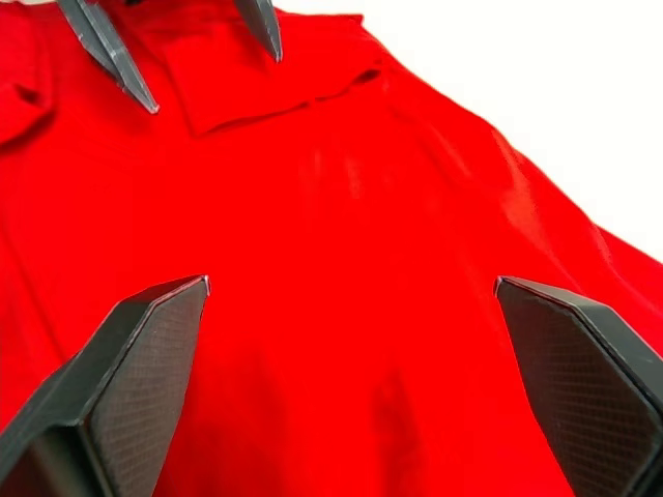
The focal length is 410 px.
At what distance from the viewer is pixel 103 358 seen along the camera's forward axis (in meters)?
0.061

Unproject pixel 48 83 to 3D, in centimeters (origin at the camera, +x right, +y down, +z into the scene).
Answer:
(-16.0, -9.2, 22.6)

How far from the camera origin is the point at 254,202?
0.194m

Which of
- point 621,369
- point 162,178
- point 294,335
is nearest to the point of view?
point 621,369

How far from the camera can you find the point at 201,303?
9.8cm

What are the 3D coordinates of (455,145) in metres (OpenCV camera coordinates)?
(0.067, -0.054, 0.218)

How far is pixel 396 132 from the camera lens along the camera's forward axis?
0.227 metres

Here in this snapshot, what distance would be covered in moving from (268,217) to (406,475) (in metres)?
0.118

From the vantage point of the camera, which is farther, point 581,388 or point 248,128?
point 248,128

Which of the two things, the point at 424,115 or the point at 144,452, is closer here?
the point at 144,452

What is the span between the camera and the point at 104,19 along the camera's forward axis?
181 millimetres

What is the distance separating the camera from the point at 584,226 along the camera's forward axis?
0.187 metres

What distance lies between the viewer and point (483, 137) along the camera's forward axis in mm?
219

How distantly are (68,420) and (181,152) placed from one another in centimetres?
18.1

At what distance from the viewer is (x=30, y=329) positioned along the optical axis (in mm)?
151

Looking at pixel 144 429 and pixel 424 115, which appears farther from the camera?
pixel 424 115

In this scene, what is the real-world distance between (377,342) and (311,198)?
0.078 metres

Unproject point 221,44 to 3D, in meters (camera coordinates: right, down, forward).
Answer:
(-0.069, -0.125, 0.250)

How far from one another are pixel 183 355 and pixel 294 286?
0.084 m

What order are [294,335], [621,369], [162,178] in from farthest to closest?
[162,178], [294,335], [621,369]

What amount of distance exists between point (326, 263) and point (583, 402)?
0.388 ft

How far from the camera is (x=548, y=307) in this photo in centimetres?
7.7

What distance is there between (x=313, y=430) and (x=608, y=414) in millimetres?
91
